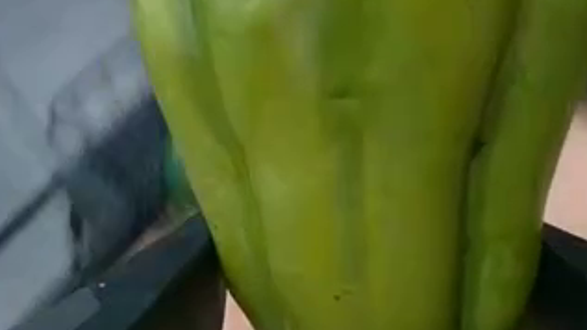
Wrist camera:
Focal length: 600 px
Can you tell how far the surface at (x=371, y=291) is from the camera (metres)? approx. 0.079 metres
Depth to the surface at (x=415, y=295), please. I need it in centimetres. approx. 7.9 centimetres
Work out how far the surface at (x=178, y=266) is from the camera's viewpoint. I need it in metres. approx. 0.084 metres
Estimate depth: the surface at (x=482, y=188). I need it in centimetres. approx. 7.6 centimetres
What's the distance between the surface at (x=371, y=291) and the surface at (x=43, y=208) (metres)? approx. 1.827 metres
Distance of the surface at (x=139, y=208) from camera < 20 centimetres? nope
